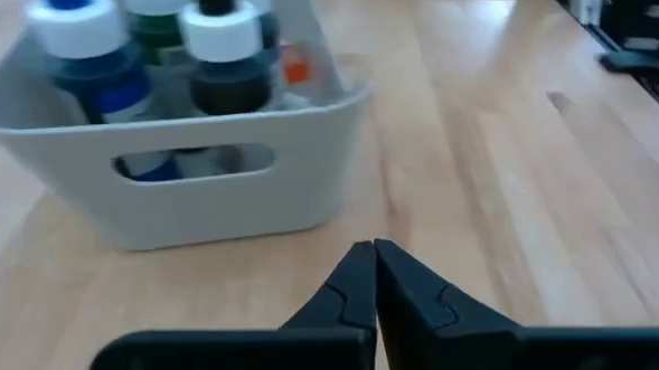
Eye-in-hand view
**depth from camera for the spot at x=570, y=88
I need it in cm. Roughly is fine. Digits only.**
29

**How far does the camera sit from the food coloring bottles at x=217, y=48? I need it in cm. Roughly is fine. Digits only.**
13

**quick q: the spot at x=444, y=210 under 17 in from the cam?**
yes

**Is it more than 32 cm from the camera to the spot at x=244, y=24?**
no

